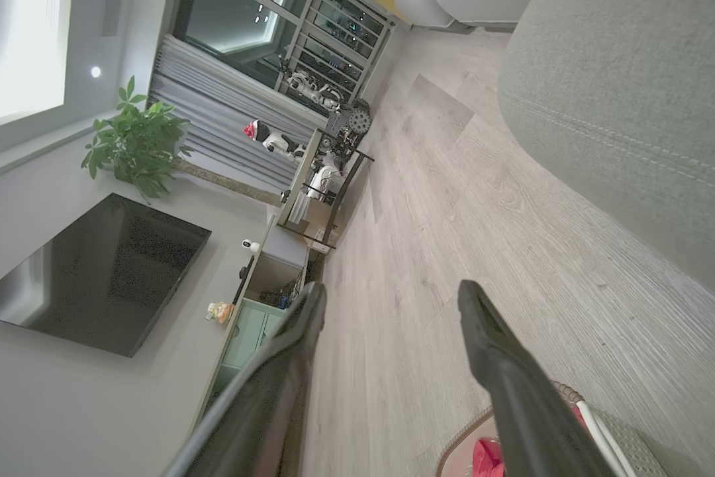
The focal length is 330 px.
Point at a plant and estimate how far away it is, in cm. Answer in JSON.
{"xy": [132, 148], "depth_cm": 301.1}
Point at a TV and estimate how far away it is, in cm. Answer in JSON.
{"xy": [87, 292], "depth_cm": 187.4}
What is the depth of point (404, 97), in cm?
241.9
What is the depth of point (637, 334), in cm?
49.0
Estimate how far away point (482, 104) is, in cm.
124.0
